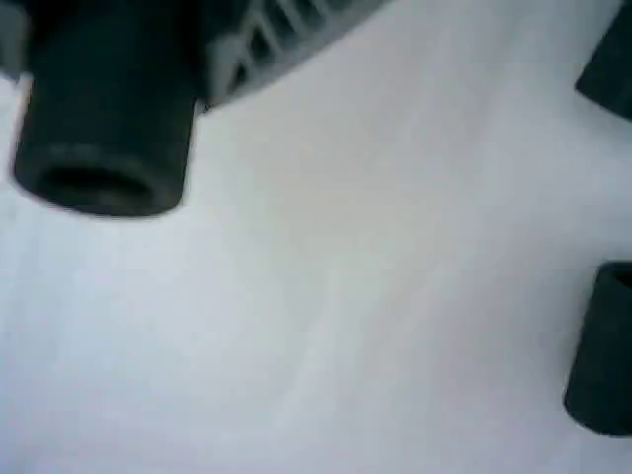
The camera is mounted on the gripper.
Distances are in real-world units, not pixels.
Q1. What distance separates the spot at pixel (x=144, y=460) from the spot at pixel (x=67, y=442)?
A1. approximately 31 mm

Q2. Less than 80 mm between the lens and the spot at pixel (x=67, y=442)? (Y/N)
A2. N

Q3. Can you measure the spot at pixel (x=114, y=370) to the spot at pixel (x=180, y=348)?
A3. approximately 28 mm

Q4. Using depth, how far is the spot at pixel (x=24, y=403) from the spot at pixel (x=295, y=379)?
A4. approximately 111 mm

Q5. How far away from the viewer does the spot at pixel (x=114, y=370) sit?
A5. approximately 192 mm

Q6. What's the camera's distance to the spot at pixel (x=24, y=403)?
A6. approximately 182 mm

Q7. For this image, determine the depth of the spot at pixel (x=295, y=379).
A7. approximately 200 mm

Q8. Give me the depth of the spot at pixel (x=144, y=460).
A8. approximately 179 mm

